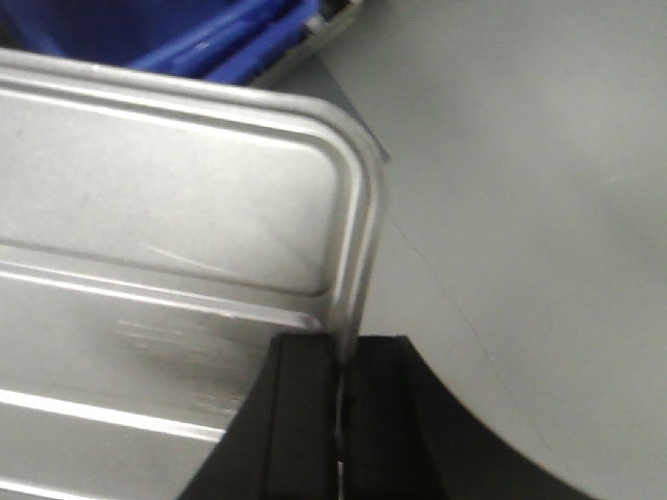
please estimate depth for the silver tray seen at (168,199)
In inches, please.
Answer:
I'd estimate 4.4 in.
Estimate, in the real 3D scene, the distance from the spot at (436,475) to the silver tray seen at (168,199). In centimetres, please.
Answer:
7.8 cm or so.
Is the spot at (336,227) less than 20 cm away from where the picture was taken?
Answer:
Yep.
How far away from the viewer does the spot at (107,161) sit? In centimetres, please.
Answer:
About 11.2 cm from the camera.
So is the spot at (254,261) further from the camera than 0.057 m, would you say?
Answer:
Yep.
